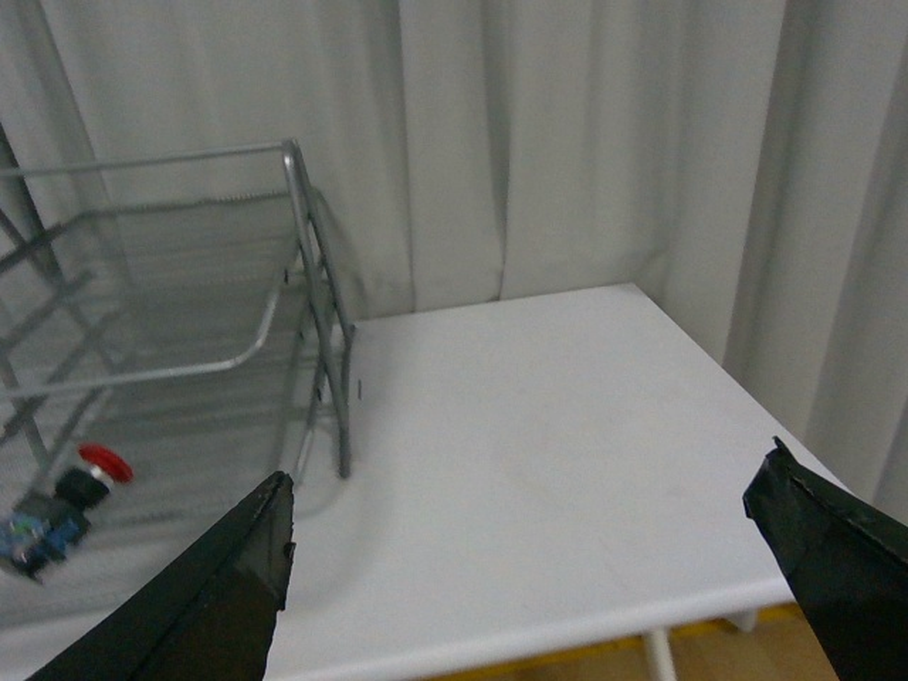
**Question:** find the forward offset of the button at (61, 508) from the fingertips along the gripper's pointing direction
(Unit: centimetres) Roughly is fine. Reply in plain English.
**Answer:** In the pointing direction, the distance still to close between the jaws and the button at (61, 508) is 17 cm.

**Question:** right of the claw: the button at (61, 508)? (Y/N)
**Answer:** N

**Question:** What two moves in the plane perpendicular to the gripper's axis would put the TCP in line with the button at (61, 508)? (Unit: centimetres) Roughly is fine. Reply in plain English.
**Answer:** The sideways and vertical offset from the gripper's axis to the button at (61, 508) is 25 cm to the left and 19 cm down.

